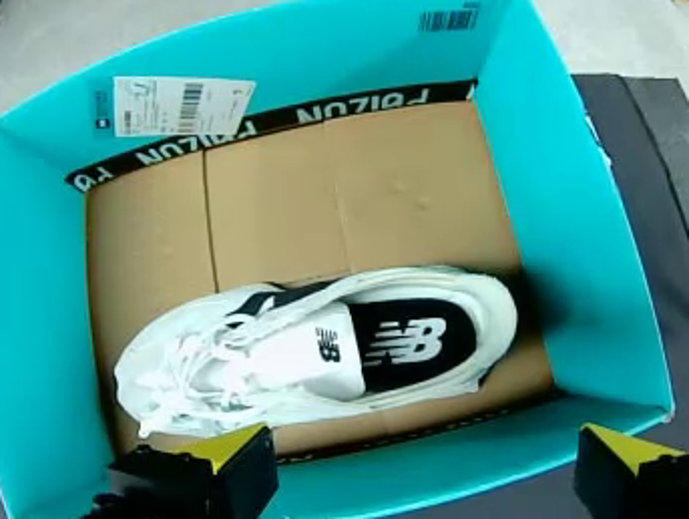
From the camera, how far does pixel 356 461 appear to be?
0.261m

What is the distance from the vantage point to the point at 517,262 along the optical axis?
0.327 metres

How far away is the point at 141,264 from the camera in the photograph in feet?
1.160

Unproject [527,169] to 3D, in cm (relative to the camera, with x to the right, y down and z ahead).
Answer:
(13.0, -6.7, 28.1)

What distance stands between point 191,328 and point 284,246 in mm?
112

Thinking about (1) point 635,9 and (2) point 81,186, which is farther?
(1) point 635,9

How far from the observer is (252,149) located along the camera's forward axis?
0.369 meters

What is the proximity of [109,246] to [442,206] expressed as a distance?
310mm

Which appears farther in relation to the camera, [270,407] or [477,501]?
[477,501]

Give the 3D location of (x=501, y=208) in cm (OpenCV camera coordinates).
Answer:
(13.1, -4.5, 33.8)

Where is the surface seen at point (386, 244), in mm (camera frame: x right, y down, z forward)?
(34, -12, 341)

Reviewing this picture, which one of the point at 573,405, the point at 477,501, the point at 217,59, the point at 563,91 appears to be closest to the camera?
the point at 563,91

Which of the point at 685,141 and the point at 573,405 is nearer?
the point at 573,405

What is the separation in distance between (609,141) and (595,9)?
1555 mm

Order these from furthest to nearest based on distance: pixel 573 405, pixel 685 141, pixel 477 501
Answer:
pixel 685 141 → pixel 477 501 → pixel 573 405

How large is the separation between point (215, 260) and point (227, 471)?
0.931 ft

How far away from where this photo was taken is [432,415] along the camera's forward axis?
30.1 cm

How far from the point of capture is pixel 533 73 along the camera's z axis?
0.235 m

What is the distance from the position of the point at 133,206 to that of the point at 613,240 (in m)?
0.388

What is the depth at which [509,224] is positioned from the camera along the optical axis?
0.334 m

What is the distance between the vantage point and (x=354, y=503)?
16.9 cm

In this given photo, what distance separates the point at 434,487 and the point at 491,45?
301 millimetres

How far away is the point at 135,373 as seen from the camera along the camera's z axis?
26.8cm
